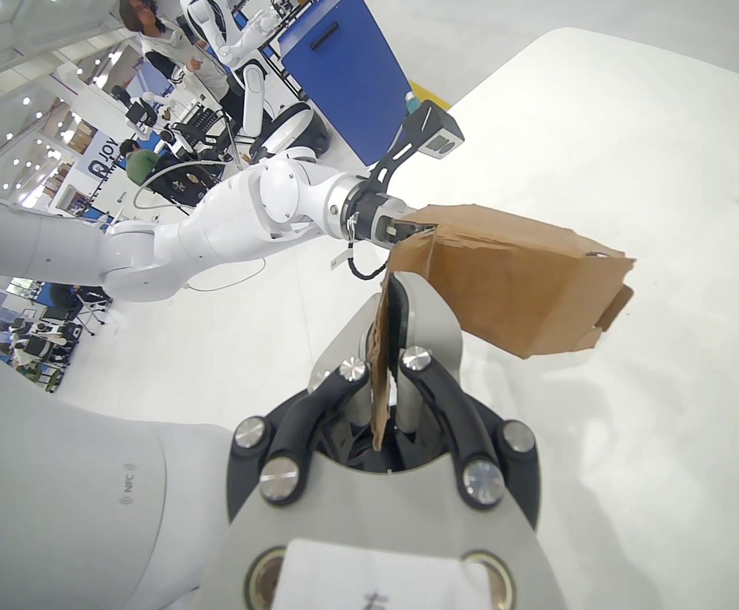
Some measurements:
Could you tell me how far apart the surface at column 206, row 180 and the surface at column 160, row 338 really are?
7 ft.
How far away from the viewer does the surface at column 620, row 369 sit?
1 ft.
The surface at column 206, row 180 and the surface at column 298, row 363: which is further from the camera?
The surface at column 206, row 180.
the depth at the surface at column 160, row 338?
8 ft.
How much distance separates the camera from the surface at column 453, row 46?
7 ft.
